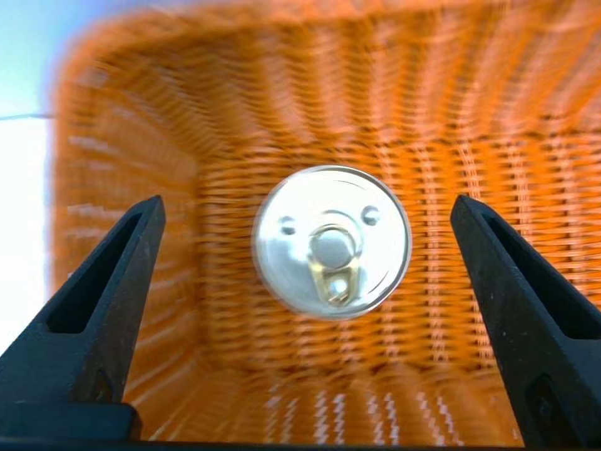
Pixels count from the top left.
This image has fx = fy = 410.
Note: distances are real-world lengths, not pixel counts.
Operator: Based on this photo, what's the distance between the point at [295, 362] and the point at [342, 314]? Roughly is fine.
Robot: ~5 centimetres
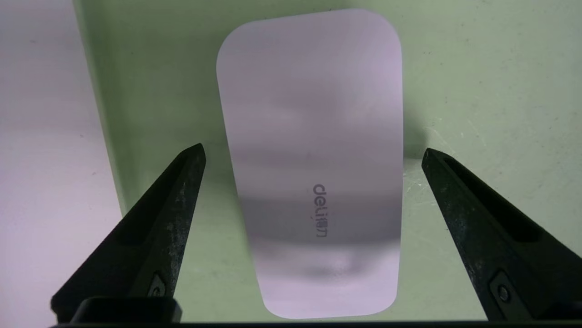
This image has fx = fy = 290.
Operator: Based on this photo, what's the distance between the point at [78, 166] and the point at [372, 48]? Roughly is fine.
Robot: ~14 centimetres
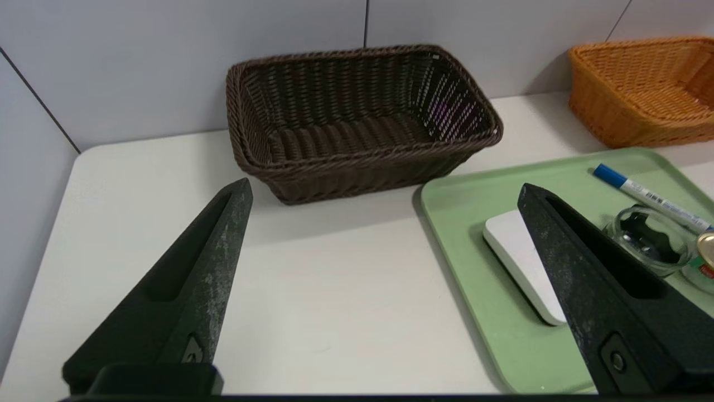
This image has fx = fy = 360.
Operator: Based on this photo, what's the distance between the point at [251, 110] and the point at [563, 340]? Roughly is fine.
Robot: ~43 centimetres
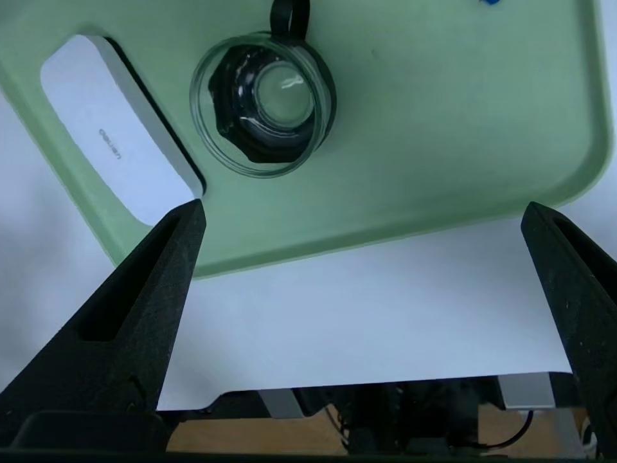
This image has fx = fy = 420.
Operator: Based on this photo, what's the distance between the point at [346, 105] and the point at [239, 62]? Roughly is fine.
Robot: ~7 centimetres
